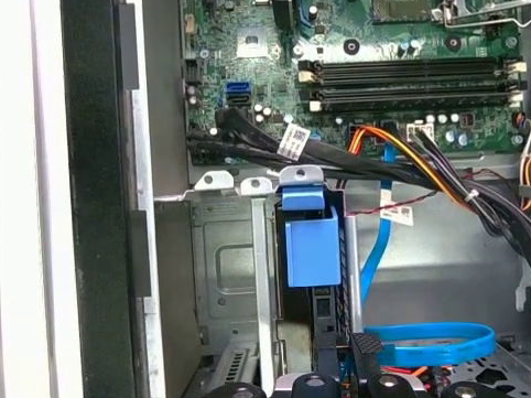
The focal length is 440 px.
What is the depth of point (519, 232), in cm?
24.5
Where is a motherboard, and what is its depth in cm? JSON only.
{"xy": [314, 27], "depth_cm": 31.3}
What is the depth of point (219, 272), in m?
0.322
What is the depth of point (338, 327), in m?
0.182
